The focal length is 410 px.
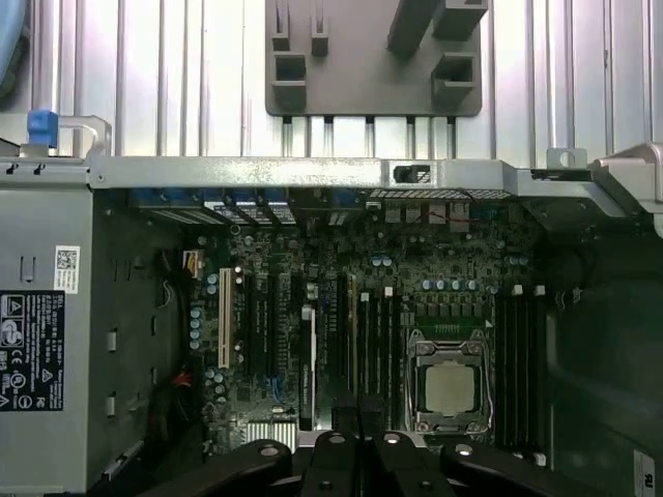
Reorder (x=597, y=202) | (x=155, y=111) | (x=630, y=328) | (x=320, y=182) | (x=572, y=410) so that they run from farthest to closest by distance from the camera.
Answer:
(x=155, y=111) → (x=572, y=410) → (x=630, y=328) → (x=597, y=202) → (x=320, y=182)

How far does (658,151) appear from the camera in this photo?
0.229 meters

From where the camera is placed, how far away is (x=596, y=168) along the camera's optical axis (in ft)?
0.782

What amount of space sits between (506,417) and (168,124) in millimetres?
414

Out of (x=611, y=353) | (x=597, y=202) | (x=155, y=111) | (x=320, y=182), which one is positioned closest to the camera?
(x=320, y=182)

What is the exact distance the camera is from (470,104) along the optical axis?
1.290 ft

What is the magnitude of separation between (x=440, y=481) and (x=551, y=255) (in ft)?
1.072

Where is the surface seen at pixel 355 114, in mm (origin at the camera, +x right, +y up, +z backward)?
(25, 134, -391)

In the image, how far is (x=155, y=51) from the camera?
0.391m

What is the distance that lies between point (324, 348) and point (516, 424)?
0.609 ft

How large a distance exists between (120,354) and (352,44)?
334 mm

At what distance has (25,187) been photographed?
21.8 centimetres

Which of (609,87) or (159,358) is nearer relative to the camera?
(159,358)

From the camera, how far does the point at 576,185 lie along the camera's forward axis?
0.791ft

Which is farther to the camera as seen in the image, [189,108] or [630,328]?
[189,108]

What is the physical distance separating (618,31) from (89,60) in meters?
0.521

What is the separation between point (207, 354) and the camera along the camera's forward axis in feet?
1.179

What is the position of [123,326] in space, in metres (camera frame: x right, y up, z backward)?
(-0.131, -0.046, -0.259)

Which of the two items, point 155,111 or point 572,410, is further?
point 155,111

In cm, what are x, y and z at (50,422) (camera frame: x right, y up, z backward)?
(-14.9, -9.0, -21.6)

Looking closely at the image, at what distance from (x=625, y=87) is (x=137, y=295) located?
484mm

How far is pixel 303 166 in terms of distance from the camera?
22.0cm

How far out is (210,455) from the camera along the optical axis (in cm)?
35.9
